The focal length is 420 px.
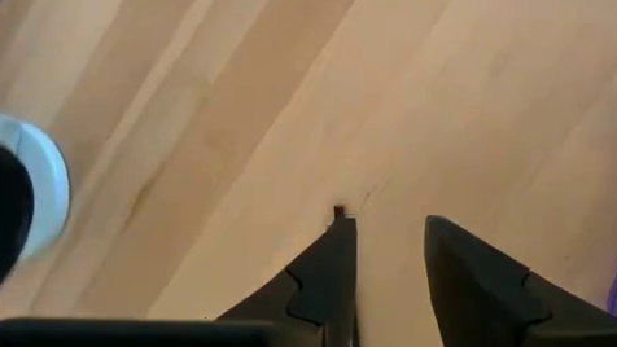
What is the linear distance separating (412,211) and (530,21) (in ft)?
0.41

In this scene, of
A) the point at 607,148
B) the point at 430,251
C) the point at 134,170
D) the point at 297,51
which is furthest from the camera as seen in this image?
the point at 134,170

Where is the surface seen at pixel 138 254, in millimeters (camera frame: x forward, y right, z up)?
(296, -116, -55)

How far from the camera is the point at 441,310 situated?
0.09 meters

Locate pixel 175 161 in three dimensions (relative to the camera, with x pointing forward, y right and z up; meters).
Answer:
(0.288, -0.089, 0.008)

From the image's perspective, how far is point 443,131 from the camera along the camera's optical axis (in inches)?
9.25

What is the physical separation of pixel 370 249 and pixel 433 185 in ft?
0.17

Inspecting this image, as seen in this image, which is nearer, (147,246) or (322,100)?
(322,100)

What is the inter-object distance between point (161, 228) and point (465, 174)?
200 millimetres

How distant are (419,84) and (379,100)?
2.5cm

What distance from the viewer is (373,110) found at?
0.25 m

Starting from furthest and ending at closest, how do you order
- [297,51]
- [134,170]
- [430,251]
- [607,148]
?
[134,170] → [297,51] → [607,148] → [430,251]

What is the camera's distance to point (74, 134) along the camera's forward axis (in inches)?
12.34

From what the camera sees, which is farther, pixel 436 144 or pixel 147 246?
pixel 147 246

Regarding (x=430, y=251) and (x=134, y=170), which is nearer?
(x=430, y=251)

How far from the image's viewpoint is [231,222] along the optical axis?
0.28 meters

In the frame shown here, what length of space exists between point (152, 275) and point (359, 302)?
14.2 centimetres

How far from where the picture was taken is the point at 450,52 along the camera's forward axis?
0.768ft

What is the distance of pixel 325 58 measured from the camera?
0.844ft

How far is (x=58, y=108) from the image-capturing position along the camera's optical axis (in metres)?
0.32

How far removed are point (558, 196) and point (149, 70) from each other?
0.27 meters

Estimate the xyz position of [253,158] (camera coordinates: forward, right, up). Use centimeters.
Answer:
(27.1, -3.5, 1.0)

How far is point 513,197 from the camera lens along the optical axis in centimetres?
22.4
